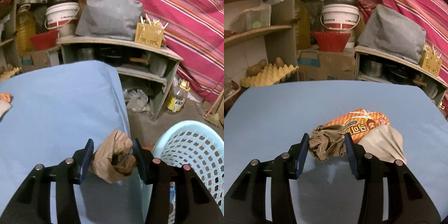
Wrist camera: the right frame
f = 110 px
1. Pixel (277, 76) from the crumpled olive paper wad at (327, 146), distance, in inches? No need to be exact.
20 inches
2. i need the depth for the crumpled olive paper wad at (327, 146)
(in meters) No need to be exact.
0.12 meters
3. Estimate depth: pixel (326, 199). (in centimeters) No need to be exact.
11 centimeters
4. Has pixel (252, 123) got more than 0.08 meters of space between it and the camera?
Yes
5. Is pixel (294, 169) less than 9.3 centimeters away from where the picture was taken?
Yes
